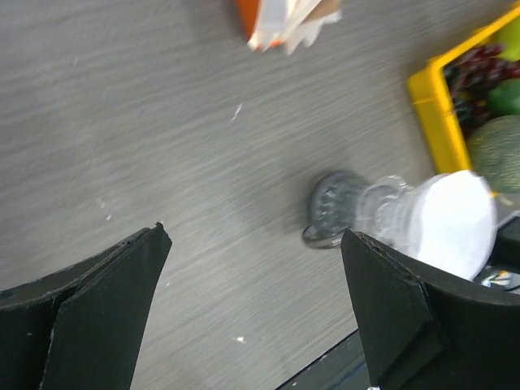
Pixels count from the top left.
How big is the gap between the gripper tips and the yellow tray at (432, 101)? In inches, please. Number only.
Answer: 17.2
